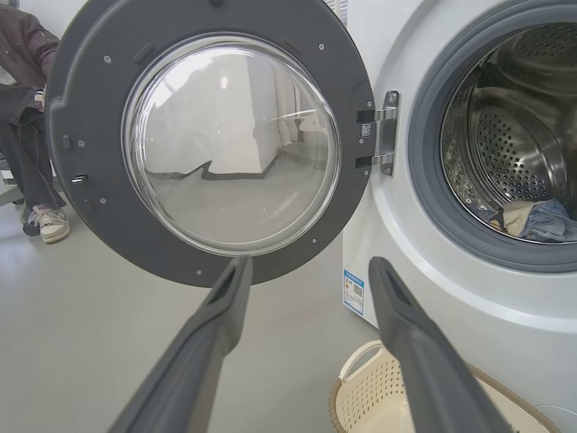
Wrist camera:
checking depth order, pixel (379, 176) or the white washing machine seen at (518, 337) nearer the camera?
The white washing machine seen at (518, 337) is the nearer one.
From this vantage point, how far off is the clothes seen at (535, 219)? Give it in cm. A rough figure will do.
About 45cm.
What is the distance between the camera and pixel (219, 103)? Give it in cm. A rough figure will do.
It's about 38cm away.
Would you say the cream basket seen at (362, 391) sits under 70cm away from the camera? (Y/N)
Y
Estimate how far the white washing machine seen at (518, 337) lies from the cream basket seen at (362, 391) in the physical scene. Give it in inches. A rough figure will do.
That's roughly 10in.
